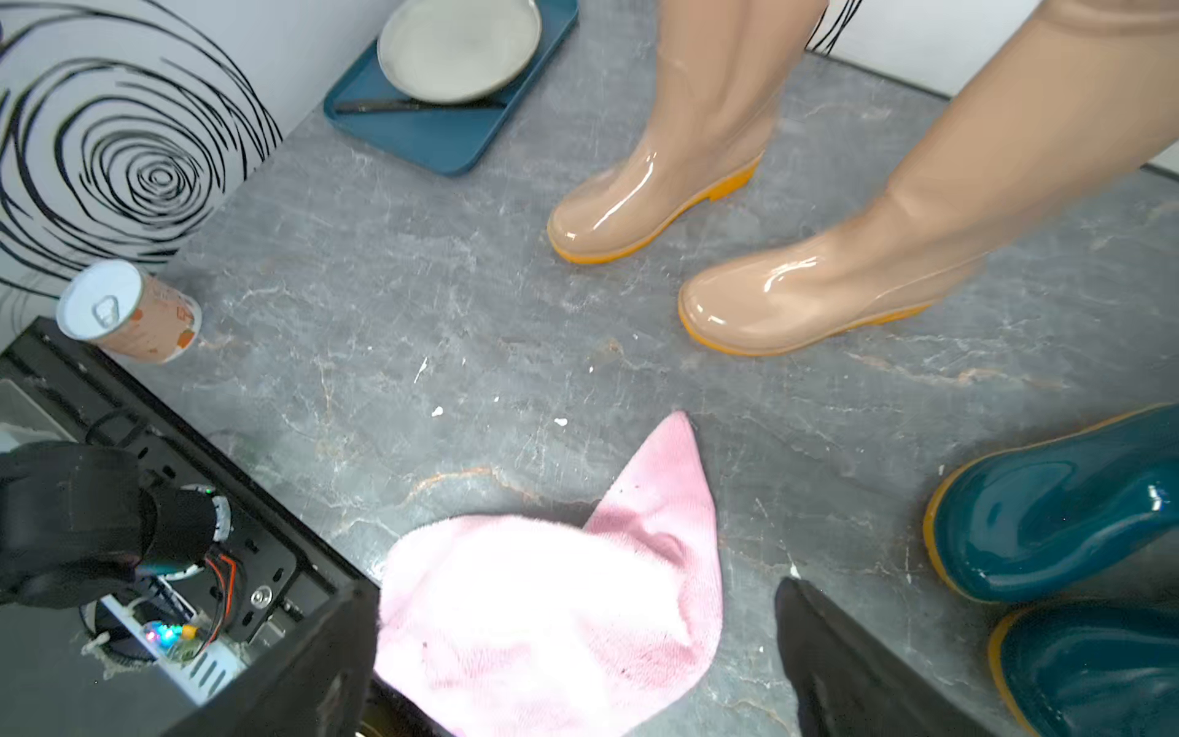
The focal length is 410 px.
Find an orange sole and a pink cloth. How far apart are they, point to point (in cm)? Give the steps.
Orange sole: pixel (718, 190), depth ≈ 43.1 cm
Pink cloth: pixel (550, 627), depth ≈ 31.2 cm
Gap across the image ≈ 39.4 cm
Depth gap = 43.1 - 31.2 = 11.9 cm
Straight-line distance = √(gap across the image² + depth gap²) = √(39.4² + 11.9²) = 41.2 cm
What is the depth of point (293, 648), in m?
0.066
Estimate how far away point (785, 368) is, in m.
0.381
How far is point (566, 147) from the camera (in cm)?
47.8
